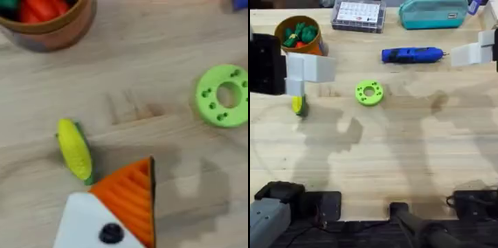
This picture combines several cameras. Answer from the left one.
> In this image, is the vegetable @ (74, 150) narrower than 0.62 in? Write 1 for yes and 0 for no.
0
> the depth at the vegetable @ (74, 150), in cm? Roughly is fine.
40 cm
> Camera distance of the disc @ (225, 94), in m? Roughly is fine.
0.46 m
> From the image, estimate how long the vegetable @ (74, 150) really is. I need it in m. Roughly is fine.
0.09 m
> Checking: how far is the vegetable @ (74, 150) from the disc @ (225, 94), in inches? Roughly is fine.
9 in
